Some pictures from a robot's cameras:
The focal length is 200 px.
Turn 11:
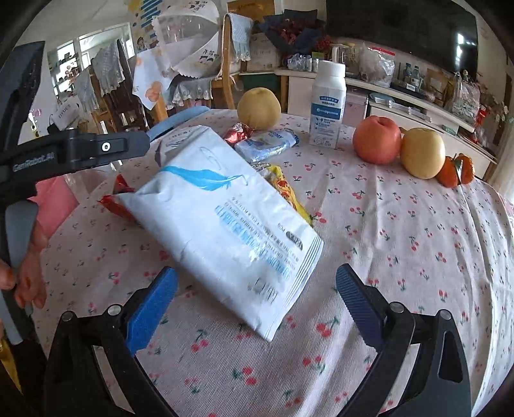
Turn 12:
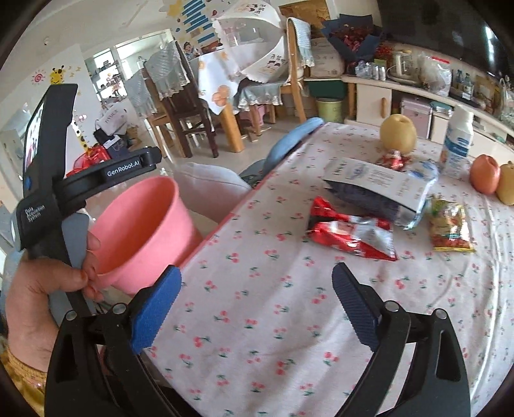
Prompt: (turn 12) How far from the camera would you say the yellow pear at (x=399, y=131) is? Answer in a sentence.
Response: The distance between the lens and the yellow pear at (x=399, y=131) is 26.7 cm.

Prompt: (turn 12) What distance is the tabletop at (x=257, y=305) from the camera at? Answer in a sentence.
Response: The distance from the camera to the tabletop at (x=257, y=305) is 18.4 cm.

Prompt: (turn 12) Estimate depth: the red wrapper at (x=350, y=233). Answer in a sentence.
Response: Along the camera's viewing axis, the red wrapper at (x=350, y=233) is 19.0 cm out.

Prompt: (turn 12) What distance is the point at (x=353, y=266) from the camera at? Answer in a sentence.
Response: The camera sees the point at (x=353, y=266) at a depth of 18.6 cm.

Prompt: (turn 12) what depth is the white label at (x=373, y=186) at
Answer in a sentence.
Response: Seen from the camera, the white label at (x=373, y=186) lies at a depth of 18.9 cm.

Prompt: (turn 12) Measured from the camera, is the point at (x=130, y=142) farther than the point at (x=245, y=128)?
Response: Yes

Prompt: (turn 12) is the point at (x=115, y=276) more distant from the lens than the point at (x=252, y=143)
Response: No

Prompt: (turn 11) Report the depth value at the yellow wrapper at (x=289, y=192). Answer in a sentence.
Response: The distance from the camera to the yellow wrapper at (x=289, y=192) comes out to 18.2 cm.

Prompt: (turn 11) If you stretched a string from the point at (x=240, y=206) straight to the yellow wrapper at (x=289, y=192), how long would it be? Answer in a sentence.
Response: Taking depth into account, the point at (x=240, y=206) and the yellow wrapper at (x=289, y=192) are 6.9 cm apart.

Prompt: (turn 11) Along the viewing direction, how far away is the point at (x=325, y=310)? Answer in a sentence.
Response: Along the camera's viewing axis, the point at (x=325, y=310) is 12.7 cm out.

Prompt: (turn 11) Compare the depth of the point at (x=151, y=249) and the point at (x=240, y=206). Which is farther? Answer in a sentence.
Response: Comparing the point at (x=240, y=206) and the point at (x=151, y=249), the more distant object is the point at (x=151, y=249).

